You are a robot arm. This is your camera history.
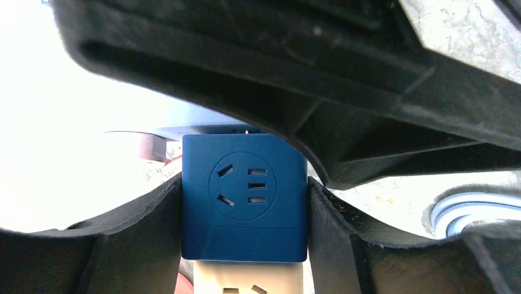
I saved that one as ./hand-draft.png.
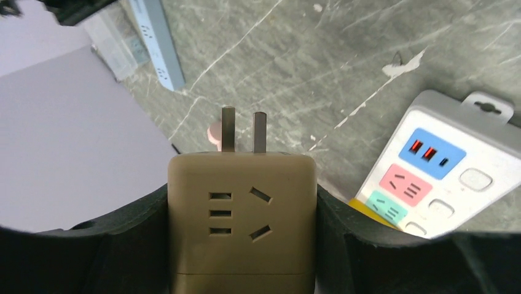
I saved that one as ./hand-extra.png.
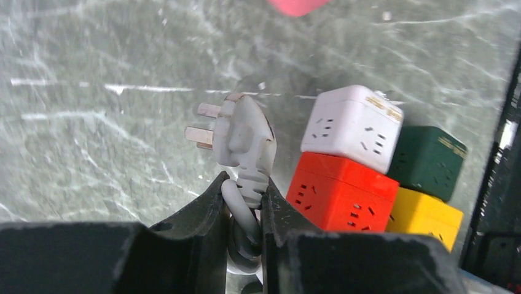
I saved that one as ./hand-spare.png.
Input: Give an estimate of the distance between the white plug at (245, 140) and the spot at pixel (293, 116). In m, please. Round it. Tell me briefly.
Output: Approximately 0.19 m.
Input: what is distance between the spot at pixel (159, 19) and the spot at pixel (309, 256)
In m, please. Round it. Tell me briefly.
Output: I'd say 0.31 m.
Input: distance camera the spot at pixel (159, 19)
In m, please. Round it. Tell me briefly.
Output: The spot at pixel (159, 19) sits about 0.28 m away.
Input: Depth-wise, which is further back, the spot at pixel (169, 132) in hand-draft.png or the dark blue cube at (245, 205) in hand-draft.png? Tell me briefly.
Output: The spot at pixel (169, 132) in hand-draft.png is the more distant one.
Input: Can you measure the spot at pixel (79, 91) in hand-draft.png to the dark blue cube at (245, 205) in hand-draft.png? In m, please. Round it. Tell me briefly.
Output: Just about 0.24 m.
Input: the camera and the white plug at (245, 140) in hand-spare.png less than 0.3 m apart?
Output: yes
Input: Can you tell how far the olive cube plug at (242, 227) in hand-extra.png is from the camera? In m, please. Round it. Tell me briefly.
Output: It's about 0.10 m away.
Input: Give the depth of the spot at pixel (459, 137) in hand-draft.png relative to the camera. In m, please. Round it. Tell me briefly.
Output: About 0.06 m.
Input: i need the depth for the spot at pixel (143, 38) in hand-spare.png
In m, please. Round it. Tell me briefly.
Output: Approximately 0.28 m.
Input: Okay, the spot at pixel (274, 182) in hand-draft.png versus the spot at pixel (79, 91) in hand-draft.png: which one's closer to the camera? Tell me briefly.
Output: The spot at pixel (274, 182) in hand-draft.png is nearer the lens.
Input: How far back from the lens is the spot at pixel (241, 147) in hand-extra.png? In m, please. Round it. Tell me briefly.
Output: Estimated at 0.46 m.
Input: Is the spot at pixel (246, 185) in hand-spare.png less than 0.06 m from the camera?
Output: no
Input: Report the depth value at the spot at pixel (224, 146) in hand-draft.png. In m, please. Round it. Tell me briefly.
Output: The camera is 0.12 m from the spot at pixel (224, 146) in hand-draft.png.
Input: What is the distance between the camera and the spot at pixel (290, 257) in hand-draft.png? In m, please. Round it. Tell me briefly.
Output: Somewhere near 0.11 m.
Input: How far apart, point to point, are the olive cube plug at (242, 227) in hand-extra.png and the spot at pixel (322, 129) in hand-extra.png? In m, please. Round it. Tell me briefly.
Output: Roughly 0.22 m in a straight line.
